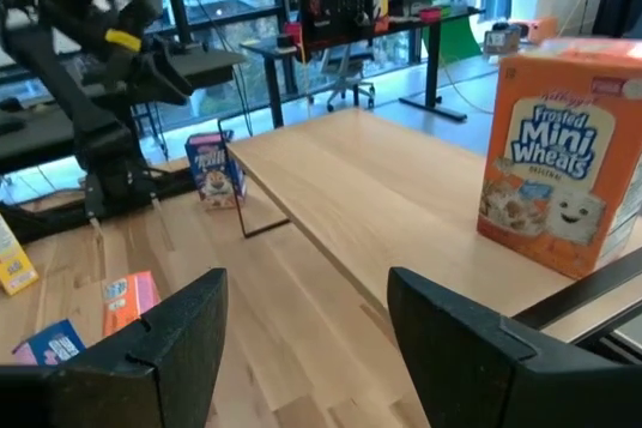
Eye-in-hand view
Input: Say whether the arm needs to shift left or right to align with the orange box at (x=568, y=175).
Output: With the gripper as reference, the orange box at (x=568, y=175) sits to the right.
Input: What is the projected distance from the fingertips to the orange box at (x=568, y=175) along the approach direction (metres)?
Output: The gripper's remaining advance to be level with the orange box at (x=568, y=175) is 0.106 m.
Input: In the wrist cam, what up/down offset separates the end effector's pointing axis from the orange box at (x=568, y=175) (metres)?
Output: In the wrist camera image, the vertical offset of the orange box at (x=568, y=175) from the gripper's pointing line is 0.003 m up.
